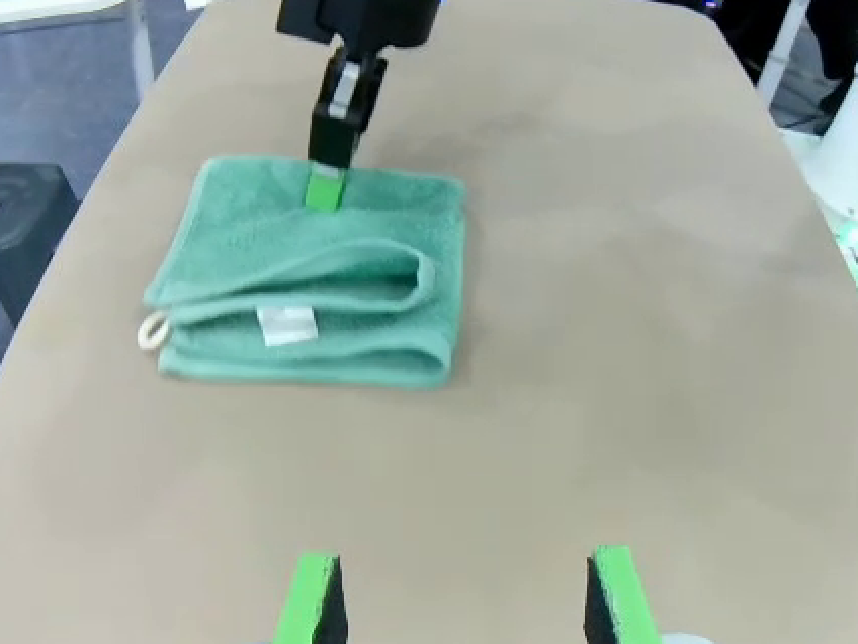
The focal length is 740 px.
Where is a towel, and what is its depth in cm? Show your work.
Location: (316, 280)
Endpoints: (162, 264), (461, 277)
Apparent span = sqrt((461 - 162)**2 + (277 - 264)**2) = 299 px
Real span ~ 18.9 cm
Distance from the camera = focal length * real span / apparent span = 740 * 18.9 / 299 = 46.8 cm
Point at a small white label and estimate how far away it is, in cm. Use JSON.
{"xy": [290, 323], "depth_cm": 41.9}
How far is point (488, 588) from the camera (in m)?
0.347
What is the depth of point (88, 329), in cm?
41.8
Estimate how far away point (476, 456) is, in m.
0.392
